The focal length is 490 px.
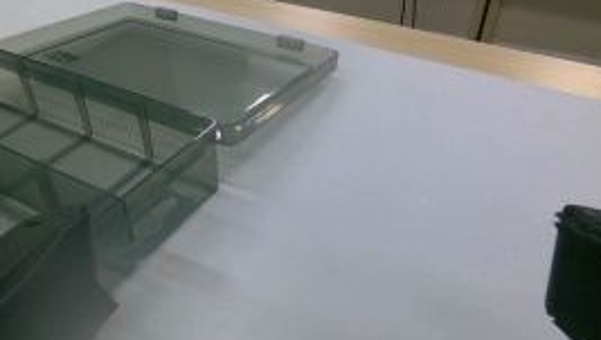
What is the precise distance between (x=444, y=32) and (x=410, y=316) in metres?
1.436

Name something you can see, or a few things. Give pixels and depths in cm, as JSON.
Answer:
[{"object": "box", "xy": [14, 158], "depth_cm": 21.4}]

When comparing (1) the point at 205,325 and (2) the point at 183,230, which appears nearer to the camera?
(1) the point at 205,325

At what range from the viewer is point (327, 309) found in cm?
19.9

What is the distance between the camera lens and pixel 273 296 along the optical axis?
0.204 m

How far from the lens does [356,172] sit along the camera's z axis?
0.270 meters

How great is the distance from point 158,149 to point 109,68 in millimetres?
131

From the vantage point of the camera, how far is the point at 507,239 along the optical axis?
0.233 meters

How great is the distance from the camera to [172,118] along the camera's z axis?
0.243 m

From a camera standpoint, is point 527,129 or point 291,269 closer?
point 291,269

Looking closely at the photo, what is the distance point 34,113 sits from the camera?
30.4cm

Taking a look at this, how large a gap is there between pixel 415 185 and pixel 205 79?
170 mm

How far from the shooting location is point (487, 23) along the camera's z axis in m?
1.444

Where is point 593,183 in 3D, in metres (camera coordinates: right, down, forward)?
(0.155, 0.007, 0.266)

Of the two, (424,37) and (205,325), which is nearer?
(205,325)

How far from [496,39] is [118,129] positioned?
141.3 centimetres

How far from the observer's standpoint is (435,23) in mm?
1494

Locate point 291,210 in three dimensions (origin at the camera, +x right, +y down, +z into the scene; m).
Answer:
(-0.005, 0.020, 0.245)
